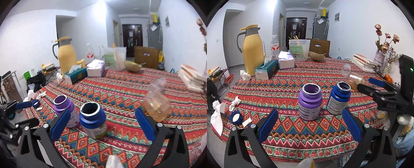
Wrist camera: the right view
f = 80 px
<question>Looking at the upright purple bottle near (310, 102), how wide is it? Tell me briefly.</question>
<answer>Side to side, the width of the upright purple bottle near (310, 102) is about 0.056 m.</answer>
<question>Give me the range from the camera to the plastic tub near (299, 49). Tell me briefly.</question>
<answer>Looking through the camera, the plastic tub near (299, 49) is about 0.549 m away.</answer>
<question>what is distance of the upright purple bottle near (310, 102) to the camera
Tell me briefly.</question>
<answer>The distance between the lens and the upright purple bottle near (310, 102) is 0.172 m.</answer>
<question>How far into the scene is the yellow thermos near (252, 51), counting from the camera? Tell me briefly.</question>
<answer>The yellow thermos near (252, 51) is at a depth of 0.320 m.</answer>
